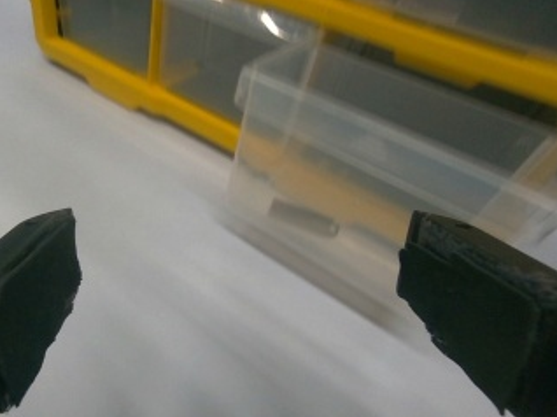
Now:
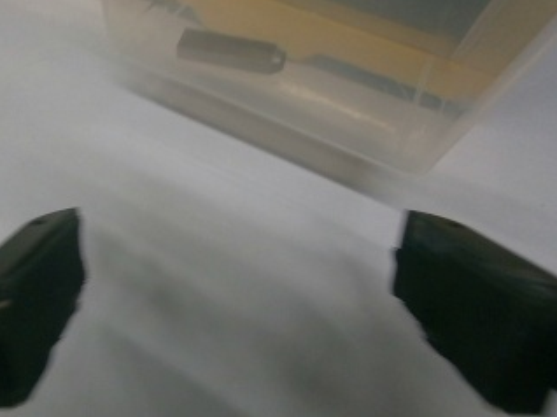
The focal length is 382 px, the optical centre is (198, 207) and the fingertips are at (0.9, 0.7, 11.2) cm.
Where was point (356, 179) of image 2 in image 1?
[382, 320]
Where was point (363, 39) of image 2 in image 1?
[395, 225]
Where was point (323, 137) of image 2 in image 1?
[361, 286]
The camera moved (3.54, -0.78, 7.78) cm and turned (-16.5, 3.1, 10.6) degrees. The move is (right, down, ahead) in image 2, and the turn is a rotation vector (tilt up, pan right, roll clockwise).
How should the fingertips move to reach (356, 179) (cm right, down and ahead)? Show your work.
In image 1: (382, 320)
Lens distortion: small
Corrected for the turn = (382, 320) rotated by (16.5, -3.1, -10.6) degrees = (359, 175)
Shift in y = 175 - 179 = -4 px, too small to triangulate
Estimated depth: about 14.4 cm
Right of the camera = (x - centre x) * depth / focal length = (356 - 198) * 14.4 / 382 = 6.0 cm
Down from the camera = (y - centre y) * depth / focal length = (179 - 207) * 14.4 / 382 = -1.1 cm
From the fingertips = (right, down, depth) - fingertips = (6.0, -1.1, 14.4) - (0.9, 0.7, 11.2) = (5.1, -1.8, 3.2) cm
Between the fingers? no
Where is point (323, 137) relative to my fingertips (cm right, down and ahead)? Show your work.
In image 1: (361, 286)
Lens distortion: small, but the point shifts too little to triangulate reliably
Estimated depth: about 15.4 cm
Right of the camera = (x - centre x) * depth / focal length = (323 - 198) * 15.4 / 382 = 5.0 cm
Down from the camera = (y - centre y) * depth / focal length = (137 - 207) * 15.4 / 382 = -2.8 cm
From the fingertips = (right, down, depth) - fingertips = (5.0, -2.8, 15.4) - (0.9, 0.7, 11.2) = (4.1, -3.5, 4.2) cm
Between the fingers? no
